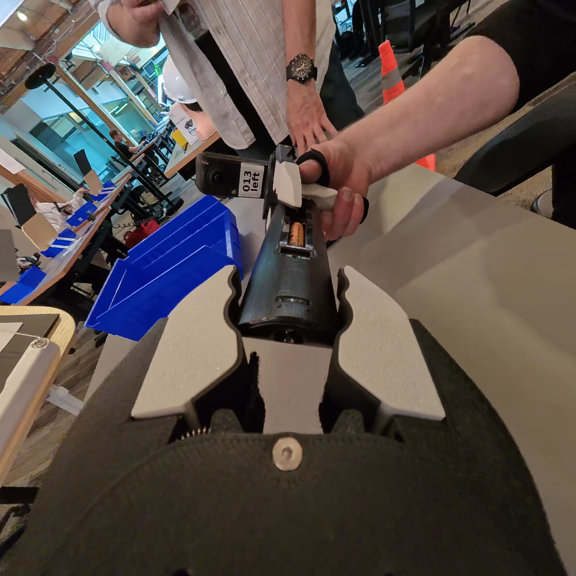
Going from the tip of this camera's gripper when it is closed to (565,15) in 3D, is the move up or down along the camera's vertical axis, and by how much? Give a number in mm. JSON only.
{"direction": "up", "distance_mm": 248}

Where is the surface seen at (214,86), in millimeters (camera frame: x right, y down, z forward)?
(-194, -533, 640)

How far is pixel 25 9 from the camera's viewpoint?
4035mm

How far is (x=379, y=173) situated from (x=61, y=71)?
312.61 inches

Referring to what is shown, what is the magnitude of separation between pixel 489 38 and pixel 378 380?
0.39 meters

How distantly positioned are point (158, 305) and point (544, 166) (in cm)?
59.0

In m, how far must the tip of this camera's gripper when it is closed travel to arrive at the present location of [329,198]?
0.11

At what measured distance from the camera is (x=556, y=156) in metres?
0.29

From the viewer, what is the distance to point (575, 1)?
0.22 metres

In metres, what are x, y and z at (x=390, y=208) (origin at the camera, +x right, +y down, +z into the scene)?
(0.156, -0.121, 0.367)

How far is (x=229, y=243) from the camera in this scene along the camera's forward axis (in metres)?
0.45

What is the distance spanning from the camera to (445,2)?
1.74 meters

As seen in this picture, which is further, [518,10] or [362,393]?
[518,10]

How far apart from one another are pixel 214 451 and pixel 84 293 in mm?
4126

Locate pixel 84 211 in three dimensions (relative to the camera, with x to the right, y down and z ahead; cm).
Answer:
(-223.8, -83.7, 266.1)

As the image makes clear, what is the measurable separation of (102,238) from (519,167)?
9.860 ft

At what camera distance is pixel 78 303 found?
210.9 cm

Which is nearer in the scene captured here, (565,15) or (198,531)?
(198,531)

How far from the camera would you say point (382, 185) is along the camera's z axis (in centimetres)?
41.0

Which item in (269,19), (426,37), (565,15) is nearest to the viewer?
(565,15)

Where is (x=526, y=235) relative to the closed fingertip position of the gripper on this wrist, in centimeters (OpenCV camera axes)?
(24.1, -4.3, 10.3)

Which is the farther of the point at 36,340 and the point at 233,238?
the point at 233,238

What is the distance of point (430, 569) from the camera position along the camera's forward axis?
36 millimetres

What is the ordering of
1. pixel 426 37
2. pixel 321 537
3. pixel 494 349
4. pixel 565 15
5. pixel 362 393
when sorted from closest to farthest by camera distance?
pixel 321 537
pixel 362 393
pixel 494 349
pixel 565 15
pixel 426 37

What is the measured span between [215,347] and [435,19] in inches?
112.09

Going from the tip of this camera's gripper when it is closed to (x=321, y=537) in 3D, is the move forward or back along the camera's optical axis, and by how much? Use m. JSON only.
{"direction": "back", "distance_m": 0.104}

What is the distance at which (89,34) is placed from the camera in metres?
4.83
